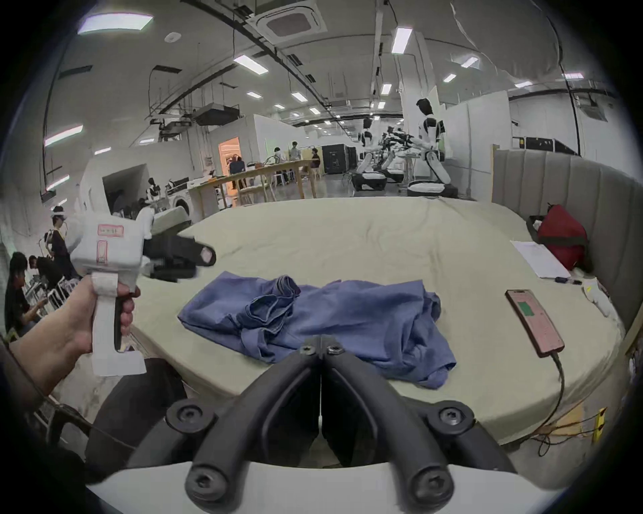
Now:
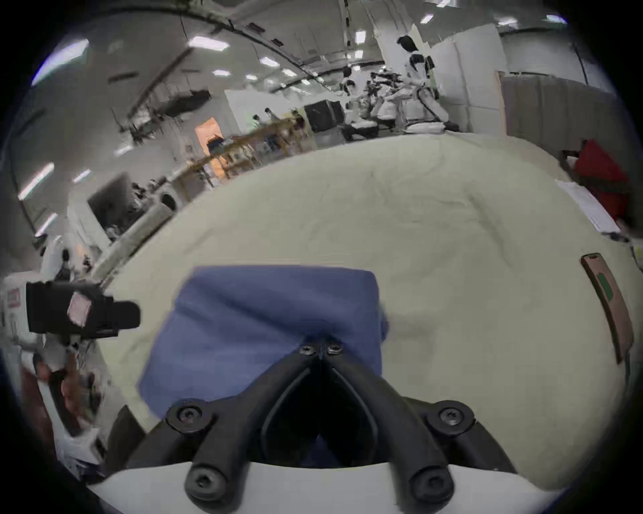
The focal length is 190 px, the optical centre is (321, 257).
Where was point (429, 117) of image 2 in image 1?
[433, 177]
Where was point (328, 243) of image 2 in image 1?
[334, 266]
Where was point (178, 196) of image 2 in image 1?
[193, 205]
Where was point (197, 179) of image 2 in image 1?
[214, 195]
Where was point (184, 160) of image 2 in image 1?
[202, 171]
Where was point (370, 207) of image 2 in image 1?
[362, 249]
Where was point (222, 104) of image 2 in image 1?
[248, 126]
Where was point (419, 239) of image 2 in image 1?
[387, 270]
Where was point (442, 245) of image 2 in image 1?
[399, 274]
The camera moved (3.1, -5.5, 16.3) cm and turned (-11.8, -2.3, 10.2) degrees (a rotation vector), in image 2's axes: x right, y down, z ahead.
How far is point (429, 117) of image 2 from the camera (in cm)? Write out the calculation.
Same point in image 1: (433, 177)
Lens distortion: too large to triangulate
Depth by eye: about 293.7 cm
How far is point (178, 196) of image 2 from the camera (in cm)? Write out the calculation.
Same point in image 1: (193, 205)
Lens distortion: too large to triangulate
Depth by eye: about 206.7 cm
